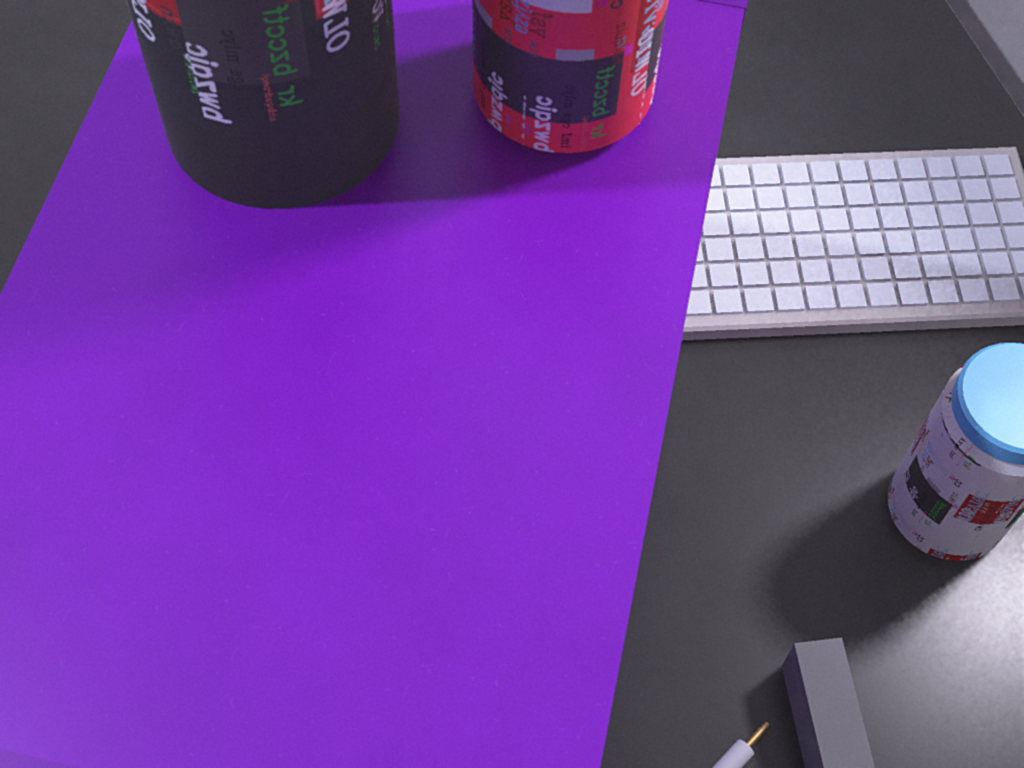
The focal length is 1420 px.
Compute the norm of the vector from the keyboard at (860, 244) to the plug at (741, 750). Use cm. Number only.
33.0
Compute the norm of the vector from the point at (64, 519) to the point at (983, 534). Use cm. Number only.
50.3
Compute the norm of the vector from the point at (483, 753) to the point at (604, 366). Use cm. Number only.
13.9
